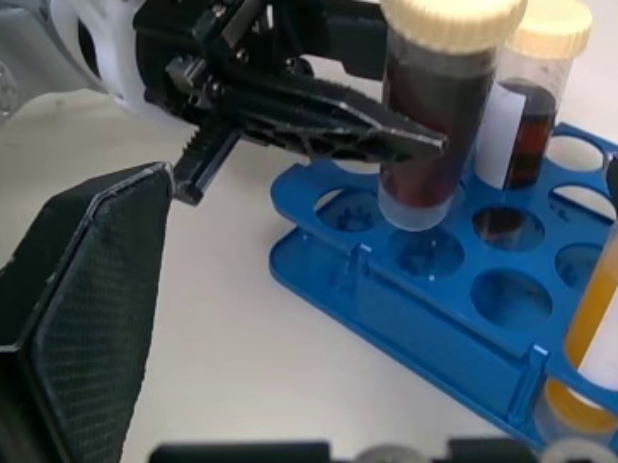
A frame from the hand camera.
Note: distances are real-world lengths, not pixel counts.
Estimate the distance that separates the spot at pixel (9,77) and the spot at pixel (263,348). Tell me briefly.
Around 141 millimetres, point to point.

Estimate the distance that separates the spot at pixel (380,346) and the spot at pixel (43,414). Tell me briefly.
Around 200 millimetres, point to point.

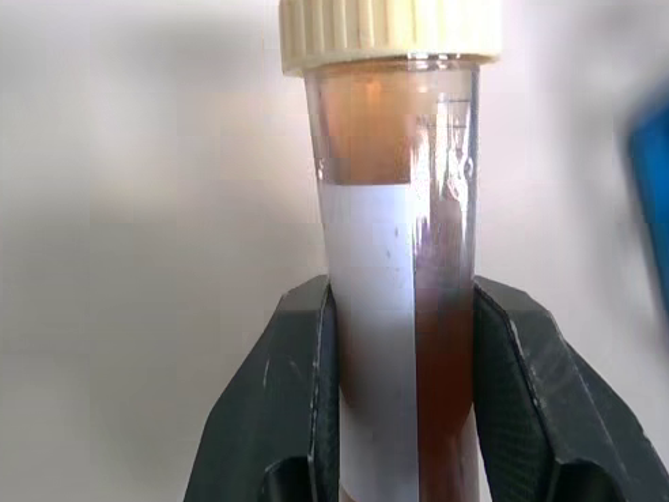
Estimate the distance that separates the spot at pixel (601,460) and the spot at pixel (396,314). Tell me briefly.
Around 32 millimetres, point to point.

Estimate the distance that separates the spot at pixel (336,255) and the spot at pixel (668,340). Tell me briefly.
Around 133 millimetres, point to point.

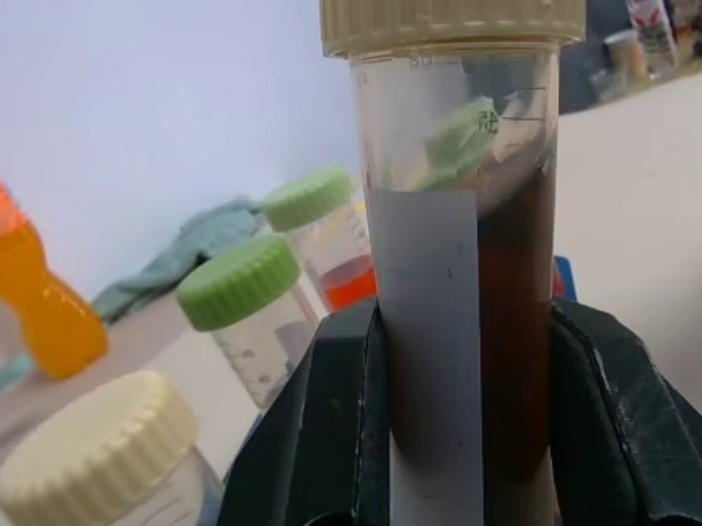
Estimate the distance that separates the spot at pixel (593,438) and the spot at pixel (98,438). Tell me briefly.
Around 85 millimetres, point to point.

Estimate the distance that separates the spot at pixel (386,419) and the spot at pixel (505,350). Tell me briefly.
Around 18 millimetres, point to point.

